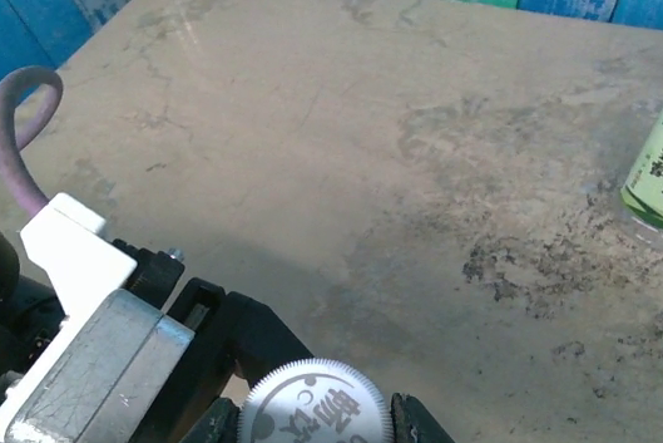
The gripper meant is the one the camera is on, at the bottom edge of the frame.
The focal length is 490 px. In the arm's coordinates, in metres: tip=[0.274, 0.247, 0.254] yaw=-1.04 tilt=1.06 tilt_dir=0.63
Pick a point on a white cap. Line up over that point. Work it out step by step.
White cap: pixel (316, 427)
Where the gripper would land: (317, 423)
Gap right in the image ~ 0.001 m
Gap up in the image ~ -0.002 m
Image right, in the arm's axes = (cos(yaw), sin(yaw)) = (cos(-1.04), sin(-1.04)) = (0.506, -0.862)
Image up, in the arm's axes = (-sin(yaw), cos(yaw)) = (0.862, 0.506)
Move = gap right * image right + gap up * image up = 0.001 * (0.506, -0.862) + (-0.002) * (0.862, 0.506) = (-0.001, -0.002) m
Target = tip + move = (0.274, 0.247) + (-0.001, -0.002) = (0.273, 0.245) m
Distance to move = sqrt((-0.001)**2 + (-0.002)**2) = 0.002 m
Lined up before the move (within 0.02 m)? 0.002 < 0.02, so yes
